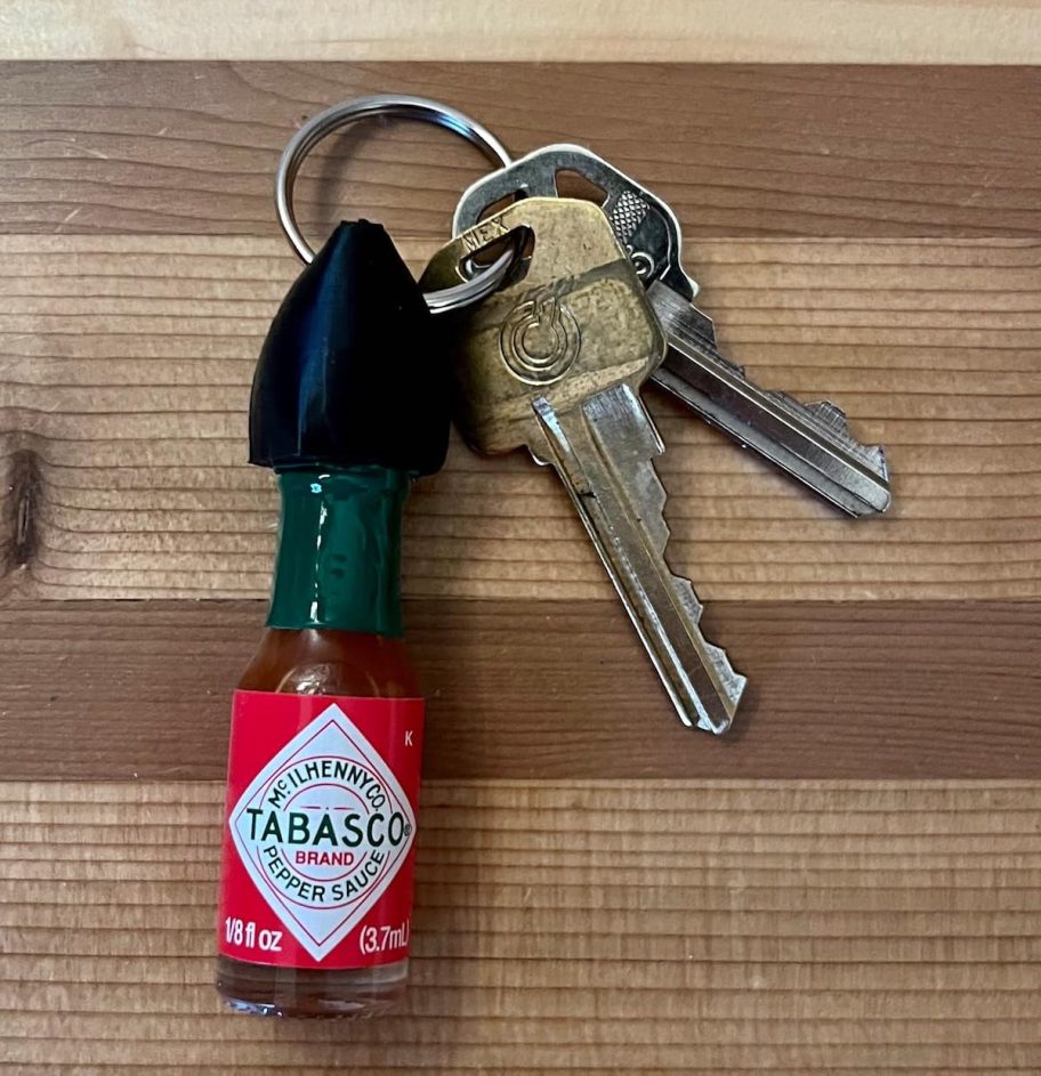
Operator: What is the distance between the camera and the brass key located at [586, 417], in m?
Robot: The depth is 0.187 m.
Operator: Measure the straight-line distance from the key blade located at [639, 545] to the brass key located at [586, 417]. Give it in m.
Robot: Around 0.014 m.
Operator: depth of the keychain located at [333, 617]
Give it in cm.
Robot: 17.0 cm or so.
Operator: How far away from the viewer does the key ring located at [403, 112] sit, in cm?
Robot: 19.4 cm or so.
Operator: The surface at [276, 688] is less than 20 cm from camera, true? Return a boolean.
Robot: True
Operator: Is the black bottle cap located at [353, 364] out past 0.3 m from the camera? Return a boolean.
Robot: False
